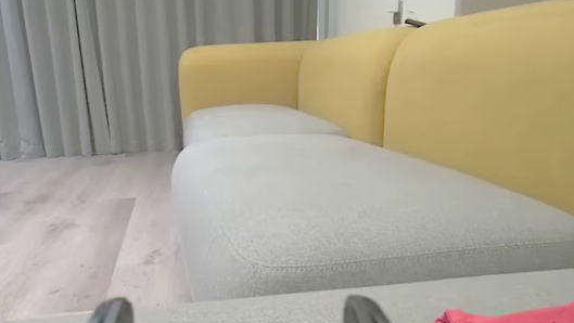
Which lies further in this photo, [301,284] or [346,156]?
[346,156]

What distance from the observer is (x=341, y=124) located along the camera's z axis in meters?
2.154

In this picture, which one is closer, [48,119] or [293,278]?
[293,278]

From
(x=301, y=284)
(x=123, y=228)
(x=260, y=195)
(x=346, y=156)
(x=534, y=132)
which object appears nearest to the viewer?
(x=301, y=284)

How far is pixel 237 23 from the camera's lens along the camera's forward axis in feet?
12.186

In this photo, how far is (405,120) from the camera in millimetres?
1605

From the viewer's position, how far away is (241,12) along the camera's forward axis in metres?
3.709

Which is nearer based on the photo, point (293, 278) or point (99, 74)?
point (293, 278)

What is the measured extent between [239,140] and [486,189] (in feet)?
2.400

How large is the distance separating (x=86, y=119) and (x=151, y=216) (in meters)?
1.789

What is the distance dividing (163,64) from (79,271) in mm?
2375

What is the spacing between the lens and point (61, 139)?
3582 mm

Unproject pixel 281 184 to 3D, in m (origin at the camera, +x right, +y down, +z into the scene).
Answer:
(-0.010, 0.042, 0.953)

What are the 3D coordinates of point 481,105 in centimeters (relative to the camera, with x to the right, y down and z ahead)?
(41.1, -11.3, 121.7)

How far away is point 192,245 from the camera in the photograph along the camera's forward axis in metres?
0.983

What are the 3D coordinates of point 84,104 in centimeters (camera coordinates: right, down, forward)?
(-136.3, -38.5, 358.7)

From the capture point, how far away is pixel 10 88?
3.478 metres

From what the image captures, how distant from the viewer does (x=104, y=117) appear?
3.624m

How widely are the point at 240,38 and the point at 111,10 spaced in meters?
0.849

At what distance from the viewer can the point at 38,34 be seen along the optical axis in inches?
136.81

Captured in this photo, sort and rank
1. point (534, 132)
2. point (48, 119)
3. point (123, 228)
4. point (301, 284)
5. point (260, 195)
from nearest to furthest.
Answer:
point (301, 284) < point (260, 195) < point (534, 132) < point (123, 228) < point (48, 119)

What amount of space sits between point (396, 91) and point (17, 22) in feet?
9.107

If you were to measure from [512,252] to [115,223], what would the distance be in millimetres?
1600
